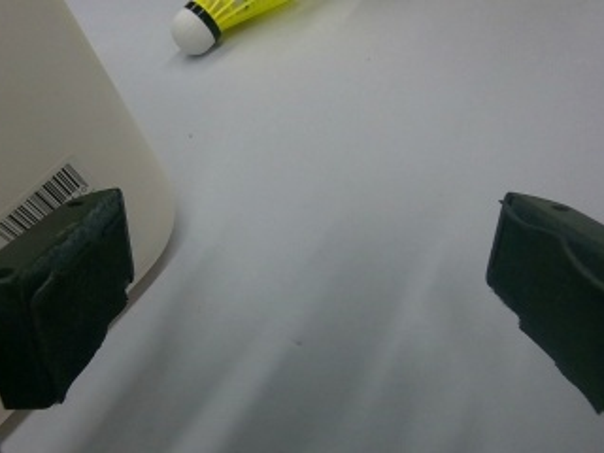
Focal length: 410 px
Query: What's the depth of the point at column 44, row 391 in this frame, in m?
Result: About 0.065 m.
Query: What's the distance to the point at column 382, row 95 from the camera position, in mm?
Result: About 195 mm.
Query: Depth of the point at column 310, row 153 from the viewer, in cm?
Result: About 18.1 cm.
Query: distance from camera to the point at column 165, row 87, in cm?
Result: About 24.3 cm.
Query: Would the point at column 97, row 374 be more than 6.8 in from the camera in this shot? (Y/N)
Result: N.
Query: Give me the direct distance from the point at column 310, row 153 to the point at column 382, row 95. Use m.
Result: About 0.047 m.
